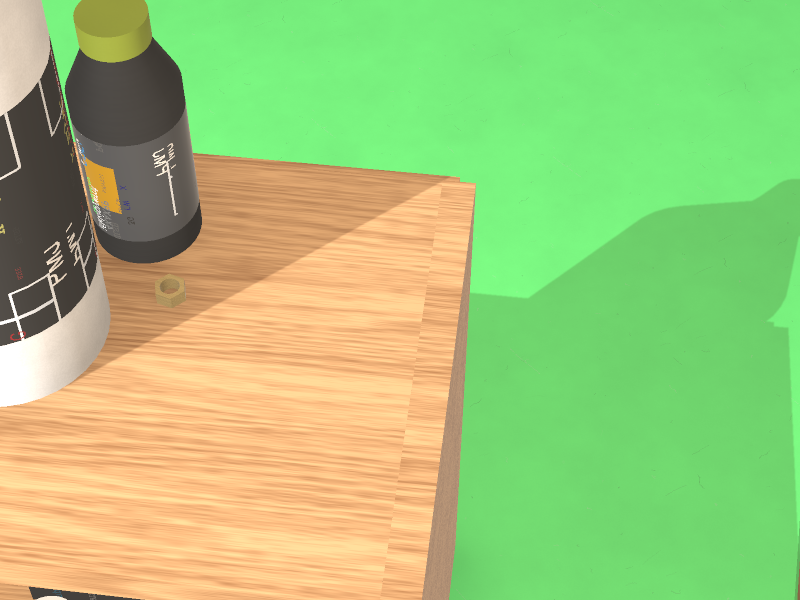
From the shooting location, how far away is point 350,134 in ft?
4.028

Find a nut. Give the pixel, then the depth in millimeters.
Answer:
(169,284), 691 millimeters

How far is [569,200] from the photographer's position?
1182mm

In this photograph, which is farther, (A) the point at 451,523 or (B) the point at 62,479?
(A) the point at 451,523

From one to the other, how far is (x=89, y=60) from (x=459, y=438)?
332mm

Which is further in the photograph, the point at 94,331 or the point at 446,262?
the point at 446,262

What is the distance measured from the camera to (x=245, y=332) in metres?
0.677

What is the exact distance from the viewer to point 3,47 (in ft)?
1.721

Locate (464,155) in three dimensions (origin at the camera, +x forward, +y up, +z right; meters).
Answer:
(1.213, 0.113, 0.051)

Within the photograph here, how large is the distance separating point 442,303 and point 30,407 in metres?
0.183

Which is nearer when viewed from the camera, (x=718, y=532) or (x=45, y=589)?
(x=45, y=589)

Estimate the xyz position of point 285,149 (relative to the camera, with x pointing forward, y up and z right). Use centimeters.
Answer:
(121.7, 11.8, -9.0)

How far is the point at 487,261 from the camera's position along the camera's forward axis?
114.2 centimetres

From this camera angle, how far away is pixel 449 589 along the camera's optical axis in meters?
0.954

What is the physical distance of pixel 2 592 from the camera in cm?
94.8

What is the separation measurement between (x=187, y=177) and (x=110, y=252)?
55 millimetres

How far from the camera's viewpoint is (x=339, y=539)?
610mm

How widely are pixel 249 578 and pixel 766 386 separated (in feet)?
1.858
